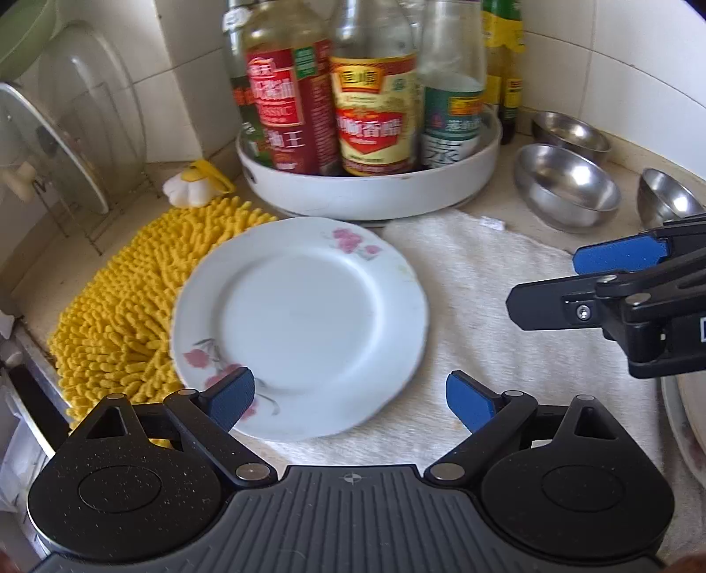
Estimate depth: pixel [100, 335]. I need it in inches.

Approximately 8.9 in.

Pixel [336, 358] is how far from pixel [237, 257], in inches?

About 4.5 in apart.

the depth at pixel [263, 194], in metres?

Roughly 0.304 m.

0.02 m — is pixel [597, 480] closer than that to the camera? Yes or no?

No

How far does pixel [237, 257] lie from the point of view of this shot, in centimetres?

About 24.7 cm from the camera.

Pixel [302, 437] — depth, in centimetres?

16.7 cm.

